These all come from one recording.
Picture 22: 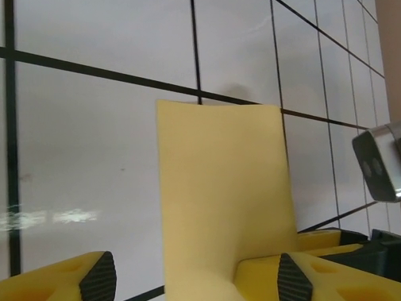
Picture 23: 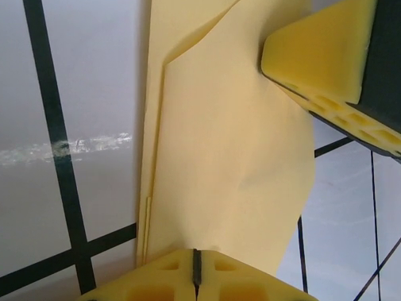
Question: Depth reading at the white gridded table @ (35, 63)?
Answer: 6.7 cm

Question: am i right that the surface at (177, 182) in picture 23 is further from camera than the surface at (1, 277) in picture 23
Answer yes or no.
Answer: Yes

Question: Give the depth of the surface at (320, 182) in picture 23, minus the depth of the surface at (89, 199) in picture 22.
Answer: 3.6 cm

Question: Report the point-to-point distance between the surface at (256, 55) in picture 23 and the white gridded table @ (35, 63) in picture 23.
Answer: 8.0 cm

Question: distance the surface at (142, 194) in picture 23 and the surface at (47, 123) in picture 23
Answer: 3.1 cm

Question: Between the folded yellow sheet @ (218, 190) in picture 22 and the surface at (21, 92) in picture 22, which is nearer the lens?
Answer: The surface at (21, 92) in picture 22

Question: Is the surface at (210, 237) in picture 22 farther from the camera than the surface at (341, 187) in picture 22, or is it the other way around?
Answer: The surface at (341, 187) in picture 22

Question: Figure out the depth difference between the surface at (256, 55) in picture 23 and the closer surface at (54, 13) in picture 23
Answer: 5.1 cm

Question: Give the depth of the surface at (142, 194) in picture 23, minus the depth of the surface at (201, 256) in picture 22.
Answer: -8.0 cm

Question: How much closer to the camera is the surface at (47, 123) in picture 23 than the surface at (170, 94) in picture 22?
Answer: 9.6 cm

